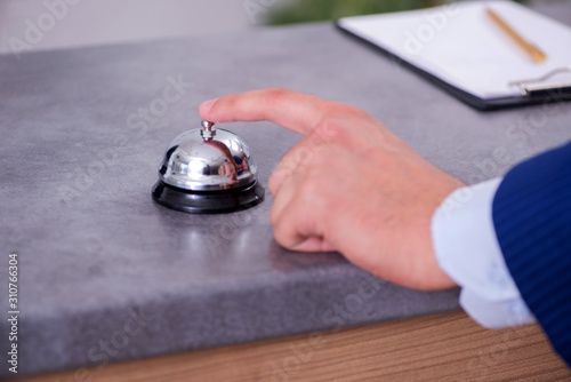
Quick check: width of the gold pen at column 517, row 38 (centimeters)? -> 0.8
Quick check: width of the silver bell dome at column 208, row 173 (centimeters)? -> 7.4
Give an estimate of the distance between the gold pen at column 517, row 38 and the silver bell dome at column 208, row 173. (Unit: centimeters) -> 56.3
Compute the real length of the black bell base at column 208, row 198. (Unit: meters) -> 0.083
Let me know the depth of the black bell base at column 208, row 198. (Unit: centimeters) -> 79.6
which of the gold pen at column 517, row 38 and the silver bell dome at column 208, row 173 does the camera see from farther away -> gold pen
